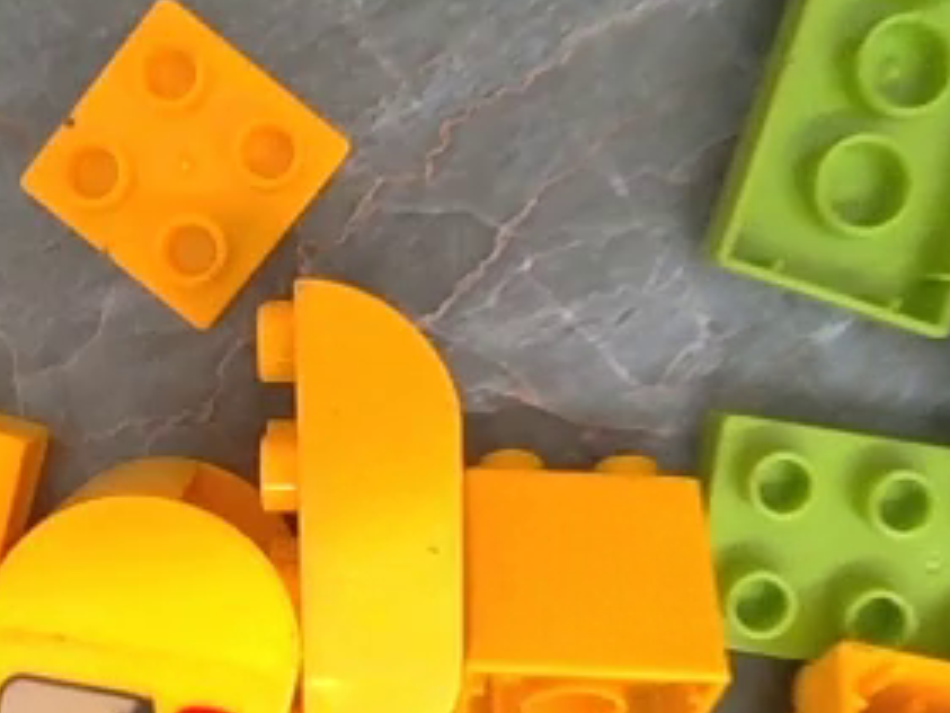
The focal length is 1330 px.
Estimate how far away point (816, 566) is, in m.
0.18
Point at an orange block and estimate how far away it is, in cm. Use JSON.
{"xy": [191, 160], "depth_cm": 17.3}
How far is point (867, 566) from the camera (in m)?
0.18
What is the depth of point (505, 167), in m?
0.18
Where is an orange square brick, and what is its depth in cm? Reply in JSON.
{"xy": [596, 667], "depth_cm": 15.7}
